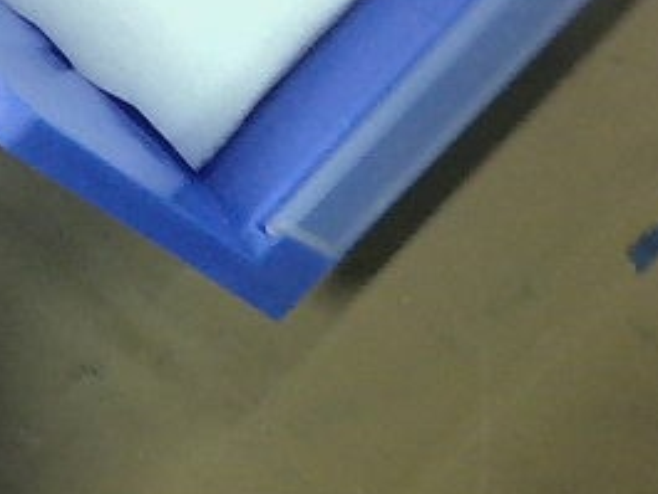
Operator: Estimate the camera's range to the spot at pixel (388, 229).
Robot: Roughly 414 millimetres from the viewpoint.
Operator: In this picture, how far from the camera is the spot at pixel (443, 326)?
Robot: 422 millimetres, roughly.
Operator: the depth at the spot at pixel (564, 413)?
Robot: Approximately 431 millimetres.
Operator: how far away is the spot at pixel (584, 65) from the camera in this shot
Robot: Roughly 409 millimetres from the viewpoint.
